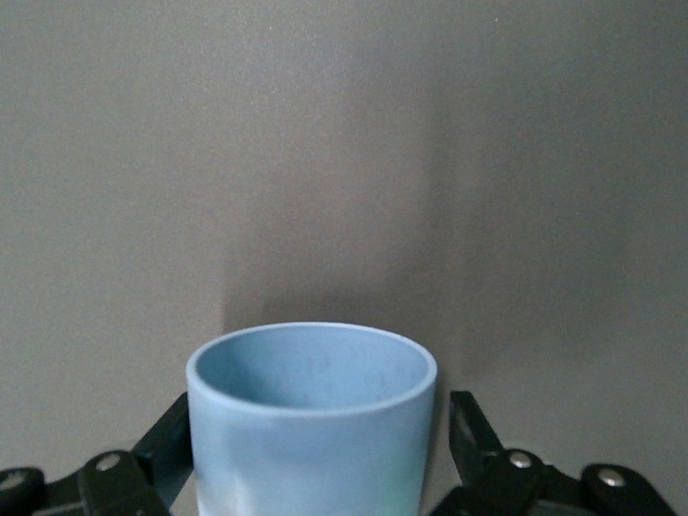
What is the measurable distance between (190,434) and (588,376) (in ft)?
0.501

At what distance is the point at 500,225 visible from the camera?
17.1 cm

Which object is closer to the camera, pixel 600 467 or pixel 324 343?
pixel 600 467

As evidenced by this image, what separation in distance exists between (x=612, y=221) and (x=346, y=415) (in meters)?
0.136

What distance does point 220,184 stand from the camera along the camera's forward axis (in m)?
0.176

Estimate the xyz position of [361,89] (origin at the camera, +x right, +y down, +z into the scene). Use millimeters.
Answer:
(6, -71, 174)

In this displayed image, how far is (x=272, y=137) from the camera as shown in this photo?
0.576 feet

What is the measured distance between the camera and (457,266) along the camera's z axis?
6.74 inches

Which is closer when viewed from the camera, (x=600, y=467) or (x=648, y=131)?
(x=600, y=467)

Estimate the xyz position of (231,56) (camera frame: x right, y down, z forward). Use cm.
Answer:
(-5.0, -8.7, 17.7)

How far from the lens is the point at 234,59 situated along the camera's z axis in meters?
0.177

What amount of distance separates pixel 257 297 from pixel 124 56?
0.394 ft

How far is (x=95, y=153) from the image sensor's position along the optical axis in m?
0.179

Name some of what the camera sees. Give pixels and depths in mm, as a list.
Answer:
- cup (313, 429): 107 mm

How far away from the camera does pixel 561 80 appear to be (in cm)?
17.0

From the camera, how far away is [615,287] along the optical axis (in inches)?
6.61

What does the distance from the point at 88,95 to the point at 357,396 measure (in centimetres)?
17.2
